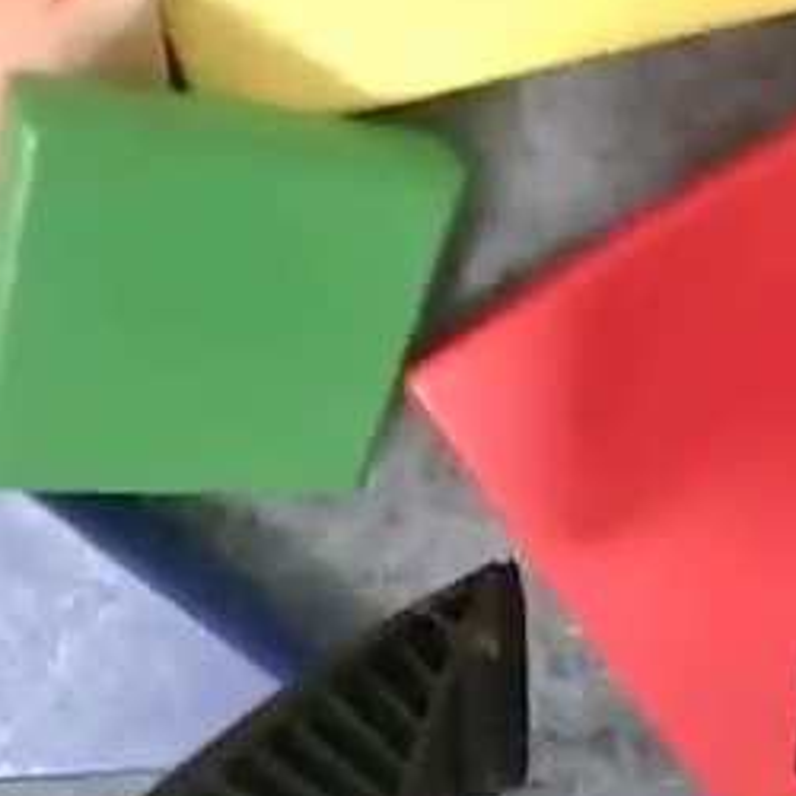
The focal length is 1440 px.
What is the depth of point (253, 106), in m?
0.114
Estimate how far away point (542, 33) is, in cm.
11.5
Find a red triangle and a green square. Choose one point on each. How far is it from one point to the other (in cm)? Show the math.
Red triangle: pixel (695, 418), depth ≈ 13.0 cm
Green square: pixel (208, 265), depth ≈ 11.3 cm
Offset in the image plane ≈ 4.1 cm
Depth offset = 13.0 - 11.3 = 1.7 cm
Distance = sqrt(offset in the image plane^2 + depth offset^2) = sqrt(4.1^2 + 1.7^2) = 4.4 cm
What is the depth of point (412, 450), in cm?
13.9
